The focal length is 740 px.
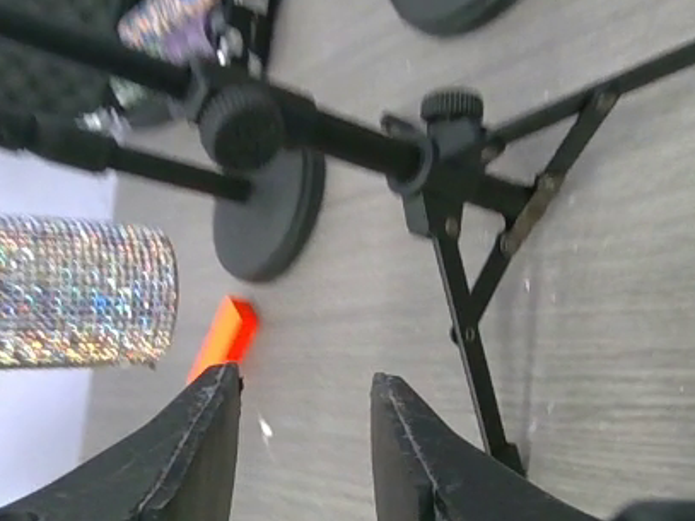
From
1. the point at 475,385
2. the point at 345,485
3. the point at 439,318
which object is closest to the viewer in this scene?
the point at 475,385

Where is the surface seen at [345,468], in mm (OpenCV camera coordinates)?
(-1, 103, 360)

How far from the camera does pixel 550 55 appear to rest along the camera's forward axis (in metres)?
0.308

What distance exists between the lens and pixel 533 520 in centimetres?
7.4

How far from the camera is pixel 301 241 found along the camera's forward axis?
0.424 m

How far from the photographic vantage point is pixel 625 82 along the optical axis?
0.817 feet

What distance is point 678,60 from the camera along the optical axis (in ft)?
0.814

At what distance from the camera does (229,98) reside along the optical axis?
0.187 meters

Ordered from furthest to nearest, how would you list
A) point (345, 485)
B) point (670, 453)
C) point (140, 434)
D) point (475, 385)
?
point (345, 485)
point (475, 385)
point (670, 453)
point (140, 434)

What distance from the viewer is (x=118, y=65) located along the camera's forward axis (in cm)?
18.5

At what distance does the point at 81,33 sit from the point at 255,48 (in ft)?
1.066

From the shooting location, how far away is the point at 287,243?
423 millimetres

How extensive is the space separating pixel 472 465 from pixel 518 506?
0.58 inches

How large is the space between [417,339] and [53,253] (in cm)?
19.5

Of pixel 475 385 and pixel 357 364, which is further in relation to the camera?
pixel 357 364

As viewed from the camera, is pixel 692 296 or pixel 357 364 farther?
pixel 357 364

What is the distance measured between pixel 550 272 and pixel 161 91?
0.539ft

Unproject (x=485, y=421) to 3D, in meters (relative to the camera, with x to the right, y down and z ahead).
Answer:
(0.051, 0.060, 0.276)

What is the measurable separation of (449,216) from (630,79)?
73mm

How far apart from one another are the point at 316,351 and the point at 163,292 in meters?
0.216

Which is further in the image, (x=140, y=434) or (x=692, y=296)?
(x=692, y=296)

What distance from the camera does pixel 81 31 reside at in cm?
17.9

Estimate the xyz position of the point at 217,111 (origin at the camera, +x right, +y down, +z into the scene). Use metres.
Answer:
(-0.033, -0.037, 0.186)
